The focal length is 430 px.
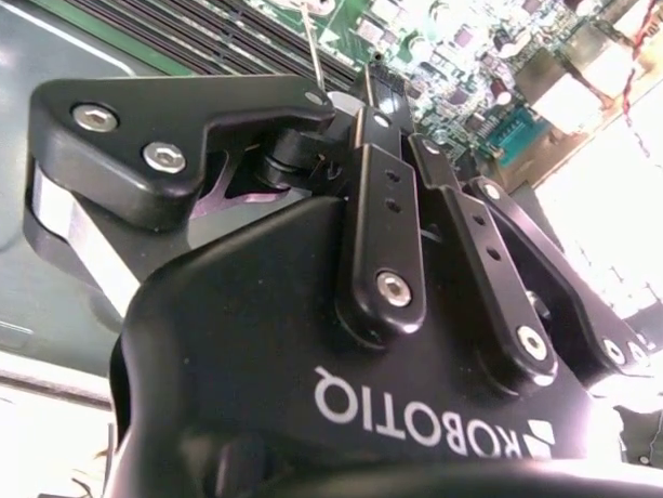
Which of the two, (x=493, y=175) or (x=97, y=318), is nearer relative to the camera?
(x=97, y=318)

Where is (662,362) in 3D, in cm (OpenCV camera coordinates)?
(9.5, 3.2, 12.2)

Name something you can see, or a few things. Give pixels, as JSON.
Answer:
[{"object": "thin silver wire", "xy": [314, 47]}]

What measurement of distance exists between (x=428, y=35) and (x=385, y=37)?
0.018m

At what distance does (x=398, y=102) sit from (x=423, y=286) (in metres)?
0.083

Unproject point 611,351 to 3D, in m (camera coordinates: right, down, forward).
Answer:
(0.056, 0.020, 0.086)

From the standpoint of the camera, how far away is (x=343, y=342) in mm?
62

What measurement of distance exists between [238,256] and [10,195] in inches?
3.91

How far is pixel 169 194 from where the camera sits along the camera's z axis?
6.8cm

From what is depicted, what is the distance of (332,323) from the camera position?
6.4 cm

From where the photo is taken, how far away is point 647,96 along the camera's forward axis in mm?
163

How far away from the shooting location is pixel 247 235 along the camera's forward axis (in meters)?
0.069

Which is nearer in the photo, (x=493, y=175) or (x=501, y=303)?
(x=501, y=303)

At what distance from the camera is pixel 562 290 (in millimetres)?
95

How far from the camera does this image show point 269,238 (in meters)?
0.070

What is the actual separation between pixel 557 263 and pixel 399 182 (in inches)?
1.74

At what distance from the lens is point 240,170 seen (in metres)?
0.105

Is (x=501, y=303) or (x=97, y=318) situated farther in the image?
(x=97, y=318)
